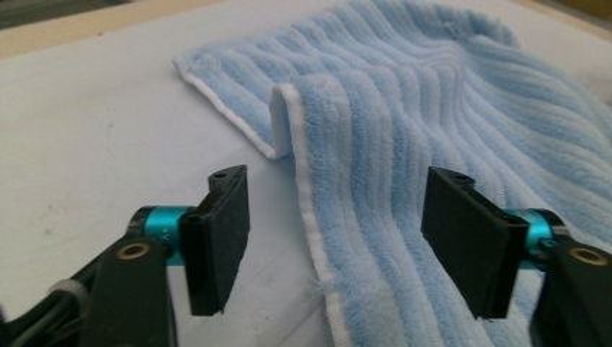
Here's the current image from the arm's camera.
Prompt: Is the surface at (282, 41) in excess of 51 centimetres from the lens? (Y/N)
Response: N.

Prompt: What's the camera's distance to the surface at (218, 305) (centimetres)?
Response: The depth is 7.2 centimetres.

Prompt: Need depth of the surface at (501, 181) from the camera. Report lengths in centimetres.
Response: 17.4 centimetres.

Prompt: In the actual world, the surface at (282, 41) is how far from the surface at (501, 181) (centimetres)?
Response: It's about 18.1 centimetres.

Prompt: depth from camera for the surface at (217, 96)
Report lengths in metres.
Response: Close to 0.194 metres.

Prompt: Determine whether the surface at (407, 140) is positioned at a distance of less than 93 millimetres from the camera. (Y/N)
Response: N.

